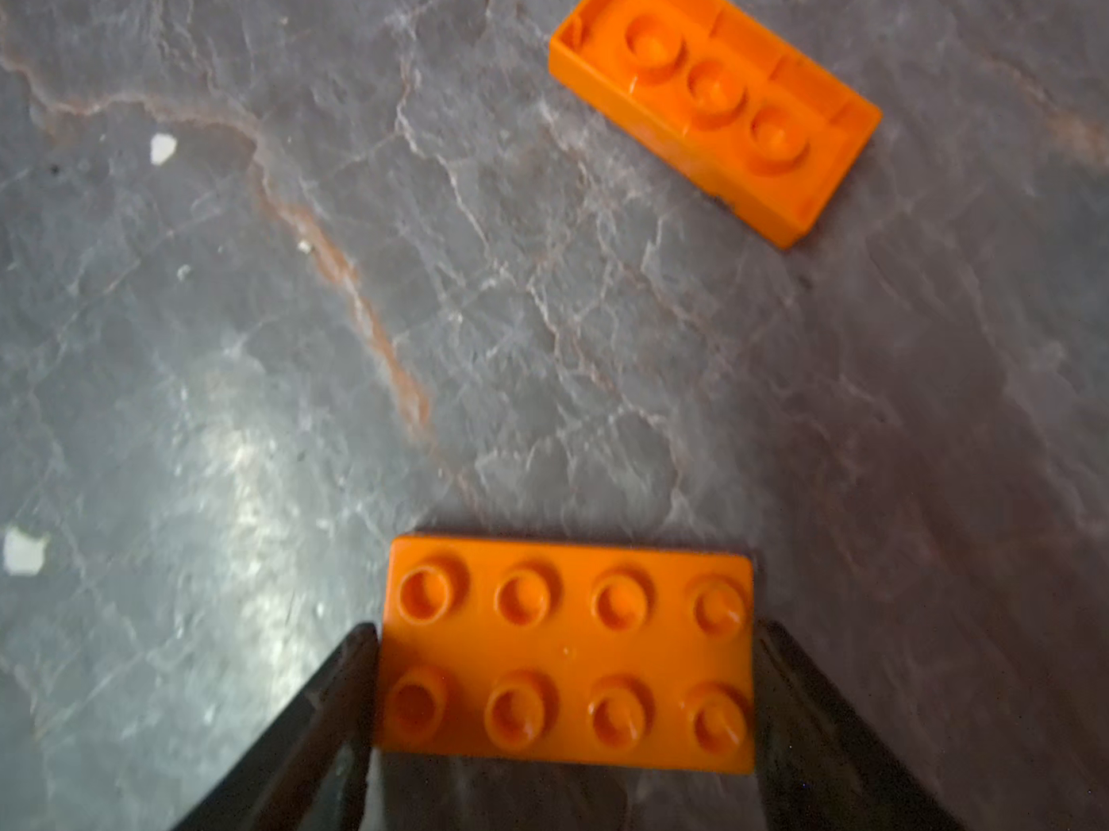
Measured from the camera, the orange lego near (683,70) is 11.2 cm away.
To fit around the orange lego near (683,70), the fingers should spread 3.3 cm.
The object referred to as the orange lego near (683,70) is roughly 6.3 cm long.
